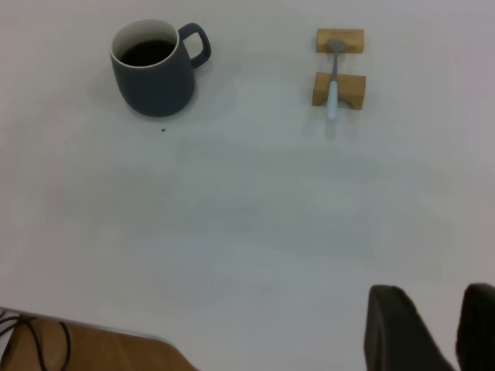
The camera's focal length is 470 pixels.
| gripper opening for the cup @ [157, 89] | 10 cm |
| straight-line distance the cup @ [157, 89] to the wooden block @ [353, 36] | 26 cm |
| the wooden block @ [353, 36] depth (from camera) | 61 cm |
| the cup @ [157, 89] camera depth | 54 cm |
